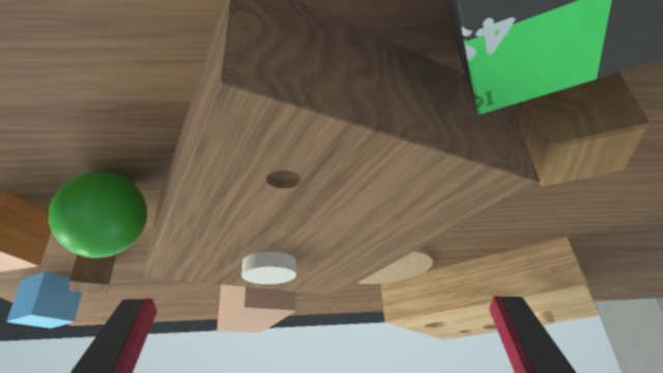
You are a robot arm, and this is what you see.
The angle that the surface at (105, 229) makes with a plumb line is 41 deg.
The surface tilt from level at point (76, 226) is 49 deg.
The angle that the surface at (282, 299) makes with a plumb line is 0 deg.
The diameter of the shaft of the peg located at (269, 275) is 0.03 metres.
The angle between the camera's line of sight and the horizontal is 31 deg.
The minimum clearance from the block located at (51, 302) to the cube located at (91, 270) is 0.05 metres.
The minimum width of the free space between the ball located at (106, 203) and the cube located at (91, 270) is 0.09 metres.
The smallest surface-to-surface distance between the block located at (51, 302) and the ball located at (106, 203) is 0.16 metres.
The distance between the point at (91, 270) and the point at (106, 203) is 0.13 metres.
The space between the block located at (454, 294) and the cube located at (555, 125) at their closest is 0.17 metres.
